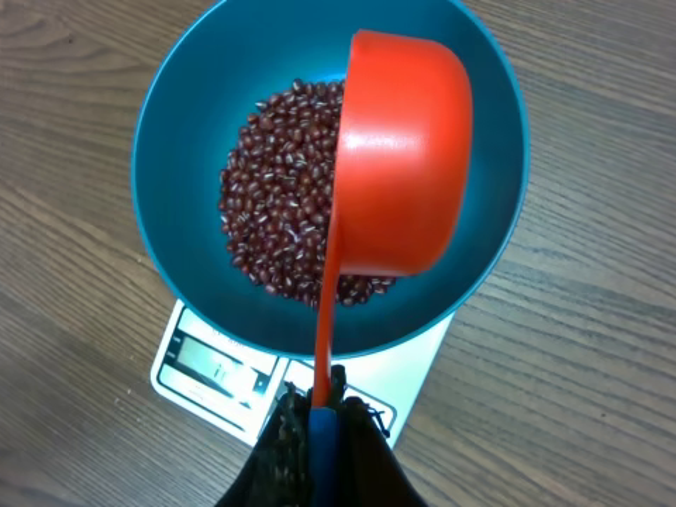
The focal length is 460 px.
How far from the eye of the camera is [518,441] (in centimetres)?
26.1

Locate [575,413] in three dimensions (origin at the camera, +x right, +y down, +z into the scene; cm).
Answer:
(13.4, 9.0, 25.8)

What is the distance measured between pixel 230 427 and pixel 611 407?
220 millimetres

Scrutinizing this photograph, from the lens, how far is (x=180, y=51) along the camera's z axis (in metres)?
0.20

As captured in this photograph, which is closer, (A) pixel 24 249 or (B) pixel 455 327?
(B) pixel 455 327

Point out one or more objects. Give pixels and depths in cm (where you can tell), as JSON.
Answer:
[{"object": "red scoop", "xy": [403, 155]}, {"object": "white scale", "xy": [193, 371], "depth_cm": 28.1}, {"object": "blue bowl", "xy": [185, 127], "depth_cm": 22.4}]

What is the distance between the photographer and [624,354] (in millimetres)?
256

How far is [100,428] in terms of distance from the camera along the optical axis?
304mm

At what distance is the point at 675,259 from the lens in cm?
25.5

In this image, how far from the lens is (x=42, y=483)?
308 millimetres

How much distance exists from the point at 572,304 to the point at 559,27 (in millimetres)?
168

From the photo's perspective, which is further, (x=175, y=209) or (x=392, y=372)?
(x=392, y=372)

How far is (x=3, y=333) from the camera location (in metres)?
0.32

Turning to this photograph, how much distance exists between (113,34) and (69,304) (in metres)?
0.20

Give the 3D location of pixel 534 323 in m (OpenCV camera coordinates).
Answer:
(0.114, 0.040, 0.265)

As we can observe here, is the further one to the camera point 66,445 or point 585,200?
point 66,445

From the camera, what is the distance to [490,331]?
269 mm

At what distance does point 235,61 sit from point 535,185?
18.3 cm
